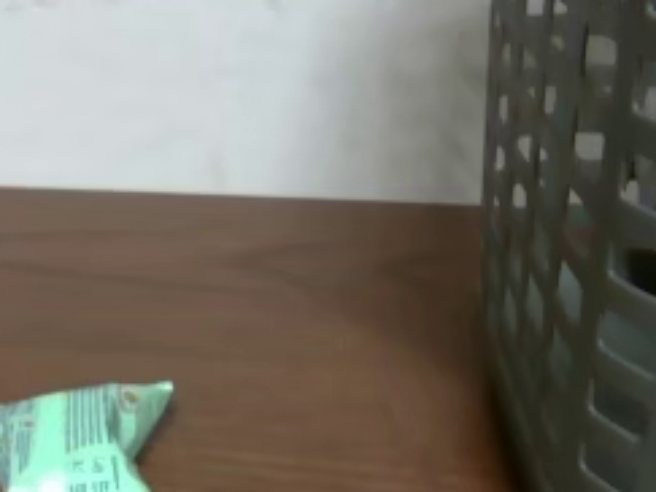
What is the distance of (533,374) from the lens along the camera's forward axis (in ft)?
1.08

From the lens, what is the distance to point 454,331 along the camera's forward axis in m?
0.49

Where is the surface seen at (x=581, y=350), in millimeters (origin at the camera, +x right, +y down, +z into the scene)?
(74, 31, 272)

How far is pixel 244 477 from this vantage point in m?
0.37

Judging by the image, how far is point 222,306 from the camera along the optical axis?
1.645 ft

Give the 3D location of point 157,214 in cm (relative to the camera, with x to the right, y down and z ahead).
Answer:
(-12.0, -2.2, 61.0)

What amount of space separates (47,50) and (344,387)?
328 millimetres

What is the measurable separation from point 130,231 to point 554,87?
35.8cm

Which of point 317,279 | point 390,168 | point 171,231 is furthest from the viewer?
point 390,168

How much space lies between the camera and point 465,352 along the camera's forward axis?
473mm

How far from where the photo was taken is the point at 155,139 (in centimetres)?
62.6

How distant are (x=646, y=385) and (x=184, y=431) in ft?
0.70

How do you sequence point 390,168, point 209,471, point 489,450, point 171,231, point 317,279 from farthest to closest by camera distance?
point 390,168 → point 171,231 → point 317,279 → point 489,450 → point 209,471

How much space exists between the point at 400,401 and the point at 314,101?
259mm

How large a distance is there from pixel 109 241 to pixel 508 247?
0.950 ft

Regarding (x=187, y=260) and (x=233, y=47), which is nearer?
(x=187, y=260)

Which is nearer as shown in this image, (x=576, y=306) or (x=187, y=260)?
(x=576, y=306)

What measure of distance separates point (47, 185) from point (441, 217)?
28.8 centimetres

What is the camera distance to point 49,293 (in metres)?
0.50

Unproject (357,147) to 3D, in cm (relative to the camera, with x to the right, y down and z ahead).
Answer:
(1.8, -6.8, 63.2)

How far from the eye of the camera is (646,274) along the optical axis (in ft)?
0.84

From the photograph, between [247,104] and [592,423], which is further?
[247,104]

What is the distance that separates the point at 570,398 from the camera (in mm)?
285
